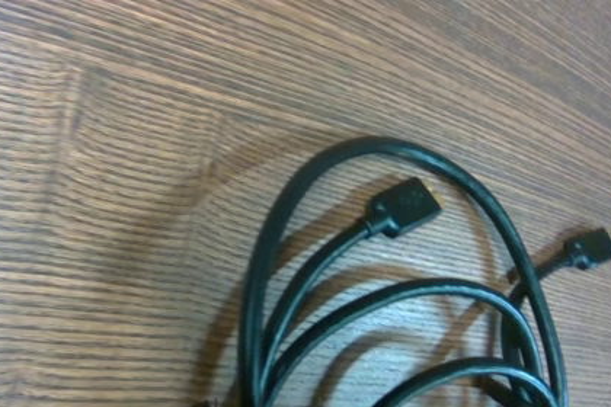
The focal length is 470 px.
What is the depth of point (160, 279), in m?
0.12
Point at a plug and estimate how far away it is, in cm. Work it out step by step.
Pixel: (402, 208)
Edges: (390, 189), (409, 228)
Span in pixels = √((409 - 390)² + (228 - 189)²) = 43 px
Real span ≈ 1.4 cm
Depth = focal length × real span / span in pixels = 470 × 1.4 / 43 = 15.3 cm
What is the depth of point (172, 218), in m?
0.12
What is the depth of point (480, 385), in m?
0.18
